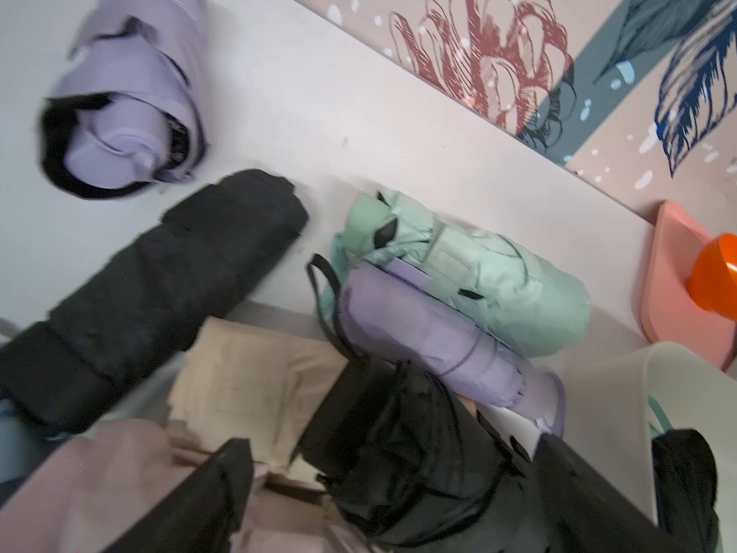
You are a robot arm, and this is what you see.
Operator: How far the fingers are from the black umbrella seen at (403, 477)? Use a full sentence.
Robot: Measured from the fingertips, the black umbrella seen at (403, 477) is 4.0 centimeters away.
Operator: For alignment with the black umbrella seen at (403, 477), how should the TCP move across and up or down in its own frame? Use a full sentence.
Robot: It's 0.4 centimeters to the right and 3.8 centimeters down in the gripper's frame.
